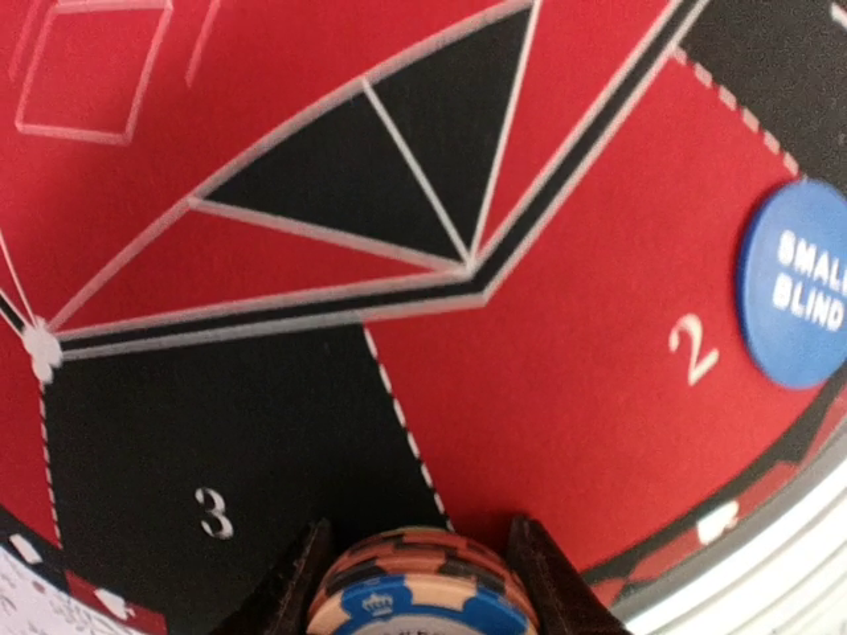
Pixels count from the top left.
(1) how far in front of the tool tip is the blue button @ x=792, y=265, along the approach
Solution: 12 mm
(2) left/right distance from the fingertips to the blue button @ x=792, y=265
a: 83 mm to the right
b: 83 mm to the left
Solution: a
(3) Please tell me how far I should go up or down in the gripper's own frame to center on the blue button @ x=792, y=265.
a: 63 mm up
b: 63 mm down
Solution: a
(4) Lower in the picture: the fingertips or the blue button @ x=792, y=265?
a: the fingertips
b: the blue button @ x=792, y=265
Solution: a
